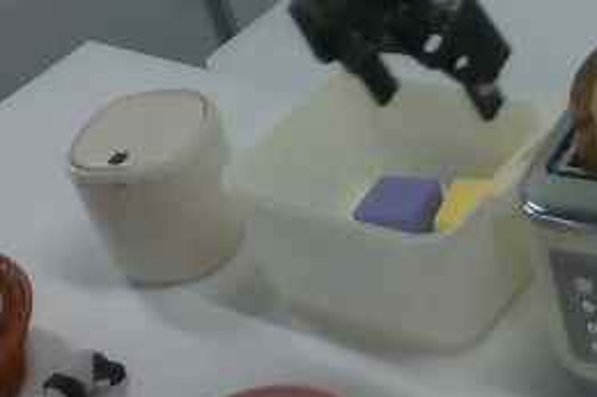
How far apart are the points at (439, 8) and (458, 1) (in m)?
0.013
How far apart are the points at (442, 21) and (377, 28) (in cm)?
6.1
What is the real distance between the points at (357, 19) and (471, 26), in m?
0.070
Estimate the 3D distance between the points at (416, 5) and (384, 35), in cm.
3.0
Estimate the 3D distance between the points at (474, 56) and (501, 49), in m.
0.026
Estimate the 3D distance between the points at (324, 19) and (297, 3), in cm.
6.5
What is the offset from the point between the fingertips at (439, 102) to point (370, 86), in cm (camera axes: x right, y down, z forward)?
-4.7, -1.1, 0.9
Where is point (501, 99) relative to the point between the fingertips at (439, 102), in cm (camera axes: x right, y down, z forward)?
4.0, -0.1, -4.0
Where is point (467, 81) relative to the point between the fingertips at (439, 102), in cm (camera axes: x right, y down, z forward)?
1.7, -1.3, -6.7
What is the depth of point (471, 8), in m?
0.851
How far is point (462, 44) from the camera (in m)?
0.850
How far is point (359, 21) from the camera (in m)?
0.847
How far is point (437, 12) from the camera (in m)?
0.850
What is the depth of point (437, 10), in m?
0.852
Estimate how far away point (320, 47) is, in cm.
94.2
